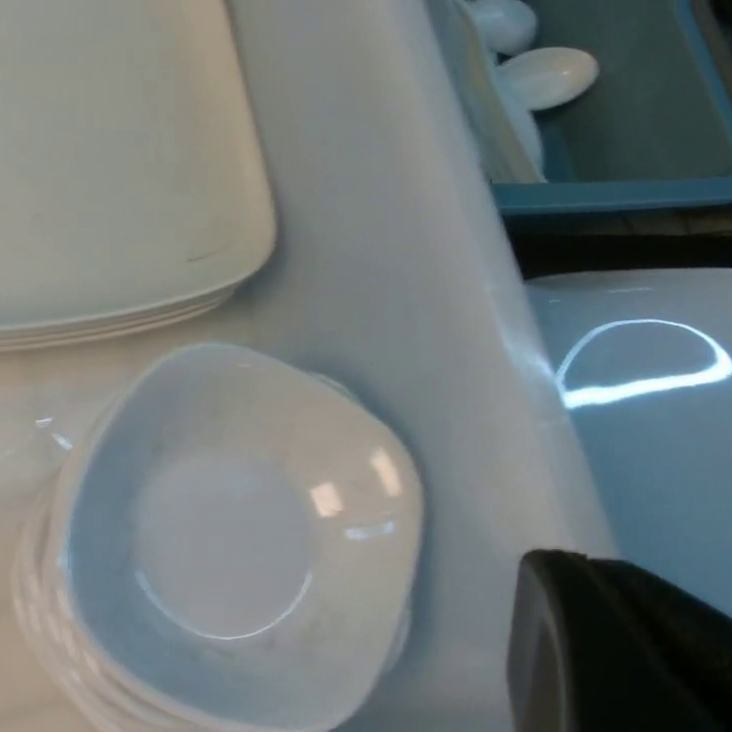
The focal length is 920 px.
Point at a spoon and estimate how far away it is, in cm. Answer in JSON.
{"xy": [549, 74], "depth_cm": 55.5}
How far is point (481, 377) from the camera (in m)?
0.32
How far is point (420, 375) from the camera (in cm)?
34.9
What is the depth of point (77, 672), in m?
0.30
